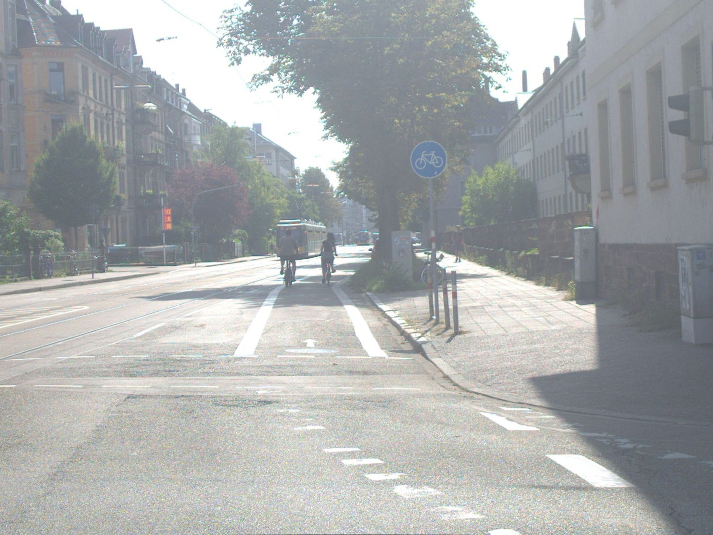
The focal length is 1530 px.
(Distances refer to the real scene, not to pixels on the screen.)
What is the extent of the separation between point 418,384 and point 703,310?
3.50 meters

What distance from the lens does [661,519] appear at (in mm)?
7849

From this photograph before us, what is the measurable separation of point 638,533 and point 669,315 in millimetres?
11249

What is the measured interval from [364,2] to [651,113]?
2330 centimetres

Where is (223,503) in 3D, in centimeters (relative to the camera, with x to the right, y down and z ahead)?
(-74, 129, 842)

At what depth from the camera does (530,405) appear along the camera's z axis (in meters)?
13.9

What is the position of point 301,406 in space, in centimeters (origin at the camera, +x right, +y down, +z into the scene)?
(-49, 124, 1372)

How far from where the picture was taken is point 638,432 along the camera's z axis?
460 inches

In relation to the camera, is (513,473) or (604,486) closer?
(604,486)

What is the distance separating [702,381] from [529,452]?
458 centimetres

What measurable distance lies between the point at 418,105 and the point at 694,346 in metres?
27.5

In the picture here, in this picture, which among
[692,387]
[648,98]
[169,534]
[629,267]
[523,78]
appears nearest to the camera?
[169,534]

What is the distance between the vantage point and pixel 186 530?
7.61m

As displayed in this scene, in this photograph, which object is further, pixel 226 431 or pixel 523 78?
pixel 523 78

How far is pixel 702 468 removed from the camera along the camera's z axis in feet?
31.4

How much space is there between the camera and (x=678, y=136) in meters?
20.2

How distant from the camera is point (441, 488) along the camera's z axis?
28.7 ft

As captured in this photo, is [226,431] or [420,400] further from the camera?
[420,400]

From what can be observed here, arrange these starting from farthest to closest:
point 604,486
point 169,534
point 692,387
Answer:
point 692,387 > point 604,486 > point 169,534

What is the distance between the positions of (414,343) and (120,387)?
295 inches

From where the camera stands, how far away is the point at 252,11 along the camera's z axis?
54621mm

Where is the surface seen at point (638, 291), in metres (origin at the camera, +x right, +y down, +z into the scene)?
(4.18, 0.36, 22.66)

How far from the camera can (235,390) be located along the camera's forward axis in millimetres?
15003
